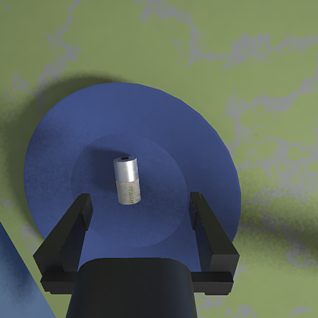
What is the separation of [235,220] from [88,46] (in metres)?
0.244

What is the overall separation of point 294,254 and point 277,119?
152 mm

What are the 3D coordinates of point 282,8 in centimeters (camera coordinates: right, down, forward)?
(10.9, -13.3, 21.7)

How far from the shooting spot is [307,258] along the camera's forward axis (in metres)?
0.272

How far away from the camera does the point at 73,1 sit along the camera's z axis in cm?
24.5

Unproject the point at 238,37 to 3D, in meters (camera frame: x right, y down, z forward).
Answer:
(0.074, -0.115, 0.229)

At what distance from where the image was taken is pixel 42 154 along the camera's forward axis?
0.918 feet

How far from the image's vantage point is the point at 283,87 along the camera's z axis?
0.233 metres

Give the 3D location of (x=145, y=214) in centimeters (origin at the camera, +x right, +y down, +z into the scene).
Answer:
(-1.8, 6.9, 29.1)

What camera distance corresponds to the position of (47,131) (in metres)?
0.268

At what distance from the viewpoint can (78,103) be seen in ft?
0.827

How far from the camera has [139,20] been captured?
0.239m

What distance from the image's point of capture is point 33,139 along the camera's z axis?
0.270 meters

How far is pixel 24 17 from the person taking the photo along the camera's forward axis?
259 millimetres

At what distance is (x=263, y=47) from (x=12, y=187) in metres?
0.352
